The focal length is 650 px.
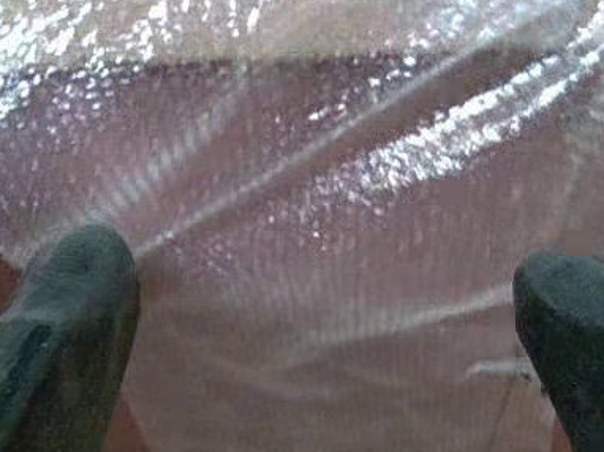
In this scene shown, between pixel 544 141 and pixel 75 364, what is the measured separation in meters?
0.367

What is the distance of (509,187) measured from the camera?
415 millimetres

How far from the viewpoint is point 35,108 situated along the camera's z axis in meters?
0.389

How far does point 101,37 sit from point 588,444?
13.33 inches

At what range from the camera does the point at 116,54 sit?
1.194 feet

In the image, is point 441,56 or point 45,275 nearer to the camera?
point 45,275

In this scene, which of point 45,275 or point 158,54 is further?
point 158,54

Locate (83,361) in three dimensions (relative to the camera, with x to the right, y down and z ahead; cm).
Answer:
(-2.6, 1.6, 7.5)

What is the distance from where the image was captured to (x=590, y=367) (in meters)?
0.081

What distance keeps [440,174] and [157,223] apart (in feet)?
0.675

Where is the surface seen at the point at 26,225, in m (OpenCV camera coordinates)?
(-0.195, 0.000, 0.446)

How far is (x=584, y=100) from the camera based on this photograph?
372 millimetres

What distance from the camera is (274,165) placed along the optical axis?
431 millimetres

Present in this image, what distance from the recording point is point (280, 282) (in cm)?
52.7

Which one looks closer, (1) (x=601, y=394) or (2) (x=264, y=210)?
(1) (x=601, y=394)

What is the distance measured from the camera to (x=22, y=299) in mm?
79

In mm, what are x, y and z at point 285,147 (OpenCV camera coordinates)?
(-11, -50, 419)

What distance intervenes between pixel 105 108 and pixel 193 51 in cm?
7.0

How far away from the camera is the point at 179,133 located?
1.320ft

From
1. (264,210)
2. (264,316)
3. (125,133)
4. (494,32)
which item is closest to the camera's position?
(494,32)

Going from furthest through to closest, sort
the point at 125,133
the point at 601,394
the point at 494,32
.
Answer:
the point at 125,133 > the point at 494,32 > the point at 601,394

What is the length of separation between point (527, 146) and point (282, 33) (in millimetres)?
164

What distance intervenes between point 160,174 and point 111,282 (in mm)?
346
